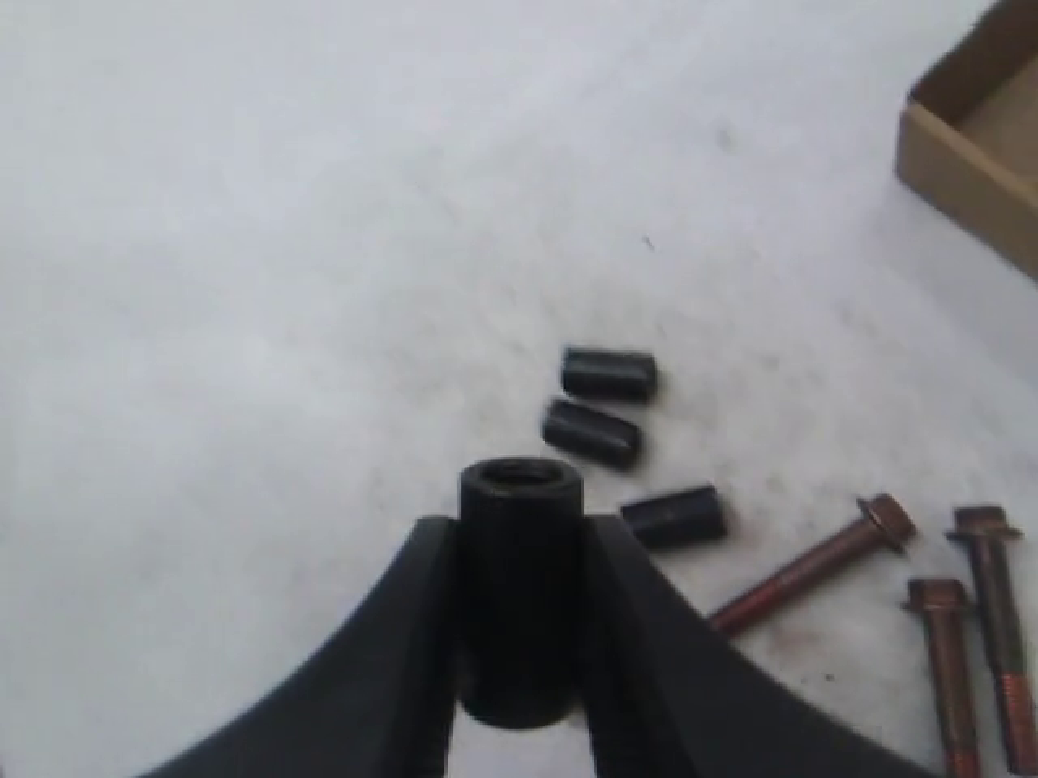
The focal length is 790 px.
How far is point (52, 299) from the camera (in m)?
0.412
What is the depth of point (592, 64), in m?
0.360
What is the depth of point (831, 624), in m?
0.256
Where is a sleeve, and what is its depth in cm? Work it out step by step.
Position in the image: (521, 626)
Endpoints: (520, 457), (520, 730)
Size in the image = 730 − 457 = 273 px
Real size ≈ 3.7 cm
Distance = focal length × real size / size in the image = 790 × 3.7 / 273 = 10.7 cm
